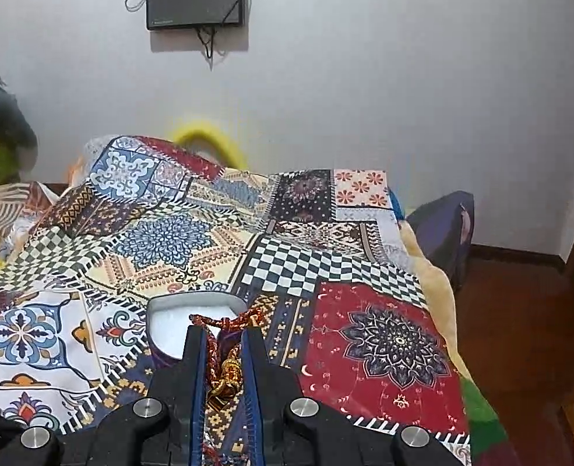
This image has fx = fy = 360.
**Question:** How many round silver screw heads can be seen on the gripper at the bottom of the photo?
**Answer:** Four screw heads

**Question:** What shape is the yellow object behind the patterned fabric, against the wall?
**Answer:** A curved arch

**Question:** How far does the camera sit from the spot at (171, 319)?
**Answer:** Estimated at 32.2 cm.

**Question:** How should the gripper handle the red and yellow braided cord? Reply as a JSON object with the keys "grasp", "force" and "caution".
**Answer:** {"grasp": "close the jaws around the thick bundled part of the cord", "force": "gentle but firm, since the cord is soft", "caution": "lift slowly so that loose strands do not snag"}

